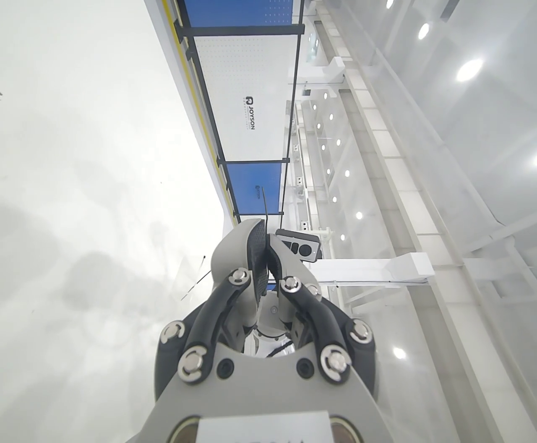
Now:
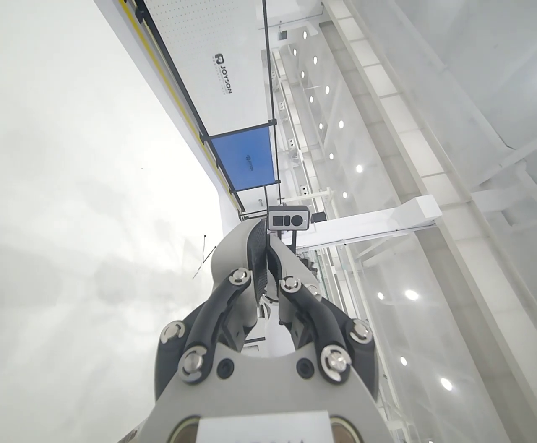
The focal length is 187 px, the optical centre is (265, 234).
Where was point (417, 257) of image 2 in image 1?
[407, 313]
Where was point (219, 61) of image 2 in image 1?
[248, 102]
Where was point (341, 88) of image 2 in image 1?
[350, 143]
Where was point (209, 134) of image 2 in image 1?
[226, 159]
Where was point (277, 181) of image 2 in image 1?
[281, 213]
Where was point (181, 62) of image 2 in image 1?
[214, 96]
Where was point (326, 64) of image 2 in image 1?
[340, 122]
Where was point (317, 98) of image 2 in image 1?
[328, 147]
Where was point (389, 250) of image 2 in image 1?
[381, 301]
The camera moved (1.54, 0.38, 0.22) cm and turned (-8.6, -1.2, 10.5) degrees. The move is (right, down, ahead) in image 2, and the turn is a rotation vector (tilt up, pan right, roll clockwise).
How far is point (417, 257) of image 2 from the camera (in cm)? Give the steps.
Match in image 1: (407, 313)
Lens distortion: small
With the camera's turn undone = (407, 313) rotated by (8.6, 1.2, -10.5) degrees = (417, 257)
Disparity in x = 417 - 417 = 0 px, too small to triangulate
Depth by eye ~ 342.1 cm
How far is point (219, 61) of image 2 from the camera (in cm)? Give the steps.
Match in image 1: (248, 102)
Lens distortion: small
With the camera's turn undone = (248, 102) rotated by (8.6, 1.2, -10.5) degrees = (220, 61)
Disparity in x = 220 - 219 = 1 px, too small to triangulate
Depth by eye ~ 183.5 cm
